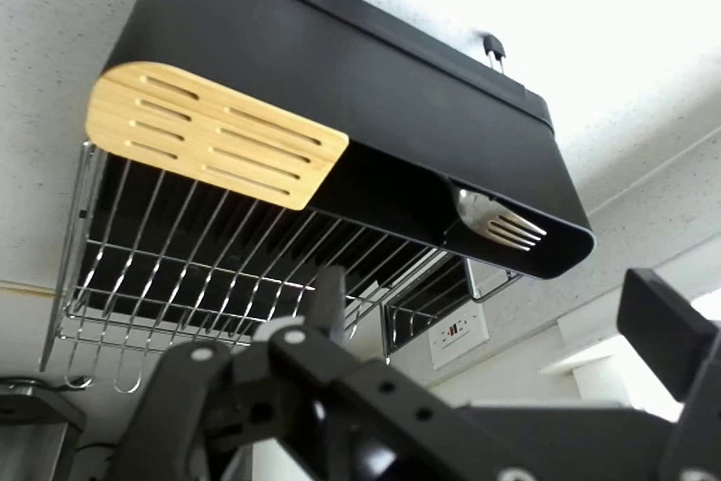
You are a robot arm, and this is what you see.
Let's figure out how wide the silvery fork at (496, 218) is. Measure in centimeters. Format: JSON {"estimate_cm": 2.4}
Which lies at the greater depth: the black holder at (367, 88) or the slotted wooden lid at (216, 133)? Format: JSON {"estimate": "black holder"}
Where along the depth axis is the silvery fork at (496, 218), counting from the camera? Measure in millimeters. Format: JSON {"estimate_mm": 311}
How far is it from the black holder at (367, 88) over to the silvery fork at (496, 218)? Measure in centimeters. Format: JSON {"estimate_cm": 10.8}
